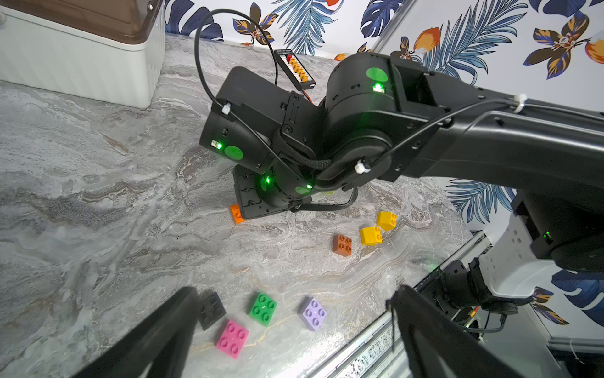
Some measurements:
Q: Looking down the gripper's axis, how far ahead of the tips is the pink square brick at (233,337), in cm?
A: 10.1 centimeters
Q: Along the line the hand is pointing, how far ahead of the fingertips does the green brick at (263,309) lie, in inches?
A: 5.3 inches
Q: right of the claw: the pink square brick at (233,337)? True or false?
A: False
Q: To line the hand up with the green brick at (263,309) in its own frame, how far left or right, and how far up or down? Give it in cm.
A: Left 5.0 centimeters, down 21.3 centimeters
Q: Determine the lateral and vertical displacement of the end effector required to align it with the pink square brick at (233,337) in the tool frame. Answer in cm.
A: Left 8.5 centimeters, down 21.8 centimeters
